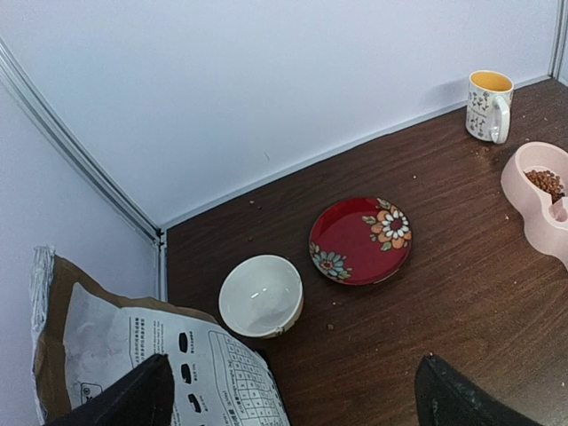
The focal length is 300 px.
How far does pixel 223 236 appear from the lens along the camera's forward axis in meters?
0.549

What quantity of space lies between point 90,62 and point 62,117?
0.118 meters

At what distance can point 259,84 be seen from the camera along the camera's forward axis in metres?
0.480

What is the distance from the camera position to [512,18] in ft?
1.478

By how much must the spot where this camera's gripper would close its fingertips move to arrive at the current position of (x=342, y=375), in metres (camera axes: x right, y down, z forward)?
(0.063, 0.144, 0.250)

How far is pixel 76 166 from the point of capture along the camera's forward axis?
0.450 m

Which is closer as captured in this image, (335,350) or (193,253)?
(335,350)

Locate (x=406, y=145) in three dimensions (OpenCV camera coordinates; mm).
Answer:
(228, -150, 551)

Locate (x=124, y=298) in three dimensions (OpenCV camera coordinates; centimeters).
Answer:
(-14.2, 6.5, 22.1)

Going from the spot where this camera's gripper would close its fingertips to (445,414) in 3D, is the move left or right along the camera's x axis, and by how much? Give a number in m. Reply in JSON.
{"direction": "right", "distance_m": 0.049}

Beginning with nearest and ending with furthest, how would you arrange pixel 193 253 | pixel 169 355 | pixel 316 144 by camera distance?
pixel 169 355 → pixel 193 253 → pixel 316 144

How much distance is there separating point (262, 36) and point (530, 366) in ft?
2.022

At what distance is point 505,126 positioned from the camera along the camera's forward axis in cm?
41.5

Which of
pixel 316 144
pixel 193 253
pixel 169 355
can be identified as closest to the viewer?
pixel 169 355

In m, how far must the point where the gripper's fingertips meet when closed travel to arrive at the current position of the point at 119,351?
0.167

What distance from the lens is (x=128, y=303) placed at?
219 millimetres

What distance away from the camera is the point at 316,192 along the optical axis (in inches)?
21.49

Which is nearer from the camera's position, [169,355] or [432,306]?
[169,355]

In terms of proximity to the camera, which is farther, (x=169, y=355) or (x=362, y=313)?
(x=362, y=313)

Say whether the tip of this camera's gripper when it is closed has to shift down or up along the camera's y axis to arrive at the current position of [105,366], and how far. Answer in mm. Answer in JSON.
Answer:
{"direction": "down", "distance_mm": 50}

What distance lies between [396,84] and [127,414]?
25.03 inches

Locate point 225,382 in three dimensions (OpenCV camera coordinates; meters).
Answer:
(-0.060, 0.145, 0.239)

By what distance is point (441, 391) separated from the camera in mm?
77

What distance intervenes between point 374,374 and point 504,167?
0.428 m

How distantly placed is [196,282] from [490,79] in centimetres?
67.6

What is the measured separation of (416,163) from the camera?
0.517 meters

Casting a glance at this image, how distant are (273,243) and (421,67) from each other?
463 mm
